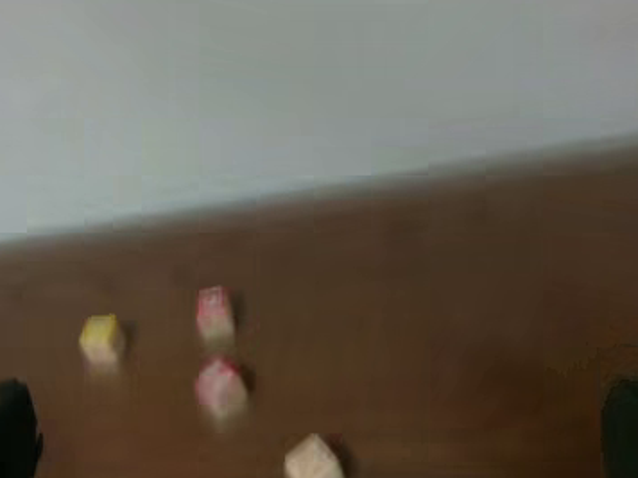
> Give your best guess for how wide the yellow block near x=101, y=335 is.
48 millimetres
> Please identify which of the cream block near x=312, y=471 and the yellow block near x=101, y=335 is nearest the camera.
the cream block
